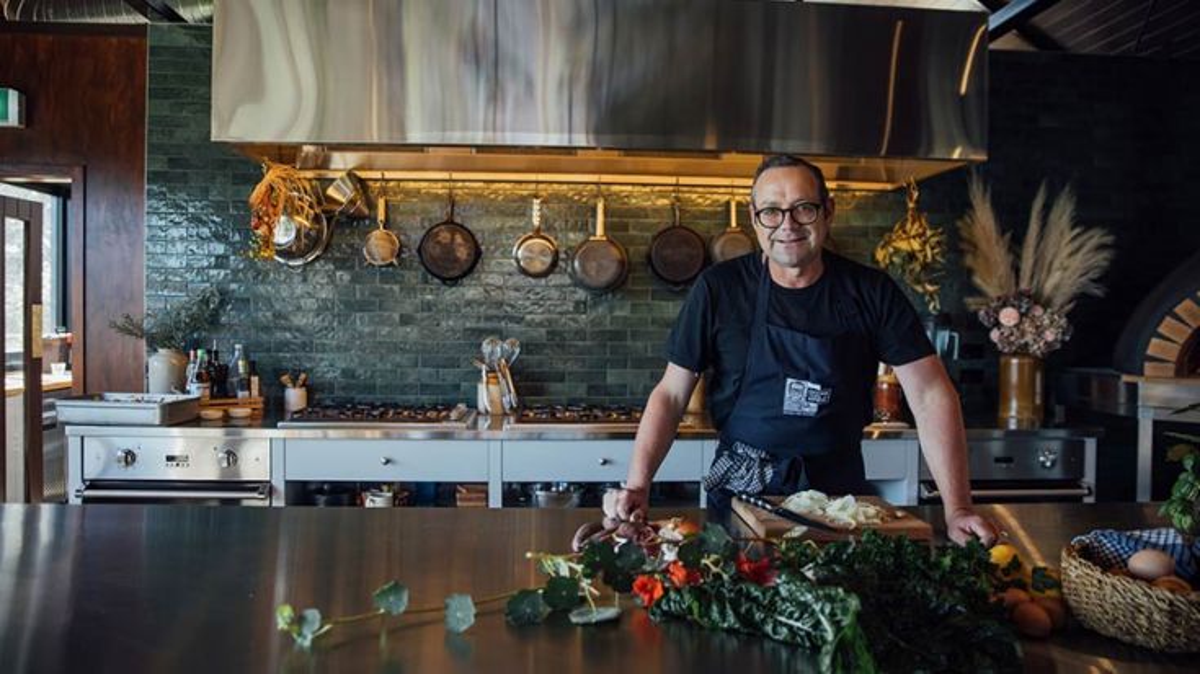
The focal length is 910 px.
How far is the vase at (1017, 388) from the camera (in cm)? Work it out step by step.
Edges: (1020, 354), (1019, 430)
True size parallel to the image plane ≈ 36.2 cm
Size in pixels = sqrt((1020 - 1019)^2 + (430 - 354)^2) = 76 px
Depth = focal length * true size / size in pixels = 910 * 36.2 / 76 = 433.4 cm
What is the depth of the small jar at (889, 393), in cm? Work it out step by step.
Edges: (890, 366), (885, 423)
True size parallel to the image plane ≈ 27.1 cm
Size in pixels = sqrt((890 - 885)^2 + (423 - 366)^2) = 57 px
Depth = focal length * true size / size in pixels = 910 * 27.1 / 57 = 432.6 cm
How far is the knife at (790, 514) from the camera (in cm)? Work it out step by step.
Edges: (732, 492), (841, 532)
True size parallel to the image plane ≈ 24.6 cm
Size in pixels = sqrt((841 - 732)^2 + (532 - 492)^2) = 116 px
Depth = focal length * true size / size in pixels = 910 * 24.6 / 116 = 193.0 cm
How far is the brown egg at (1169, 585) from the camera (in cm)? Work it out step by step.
Edges: (1153, 580), (1192, 593)
True size parallel to the image plane ≈ 6.0 cm
Size in pixels = sqrt((1192 - 1153)^2 + (593 - 580)^2) = 41 px
Depth = focal length * true size / size in pixels = 910 * 6.0 / 41 = 133.2 cm
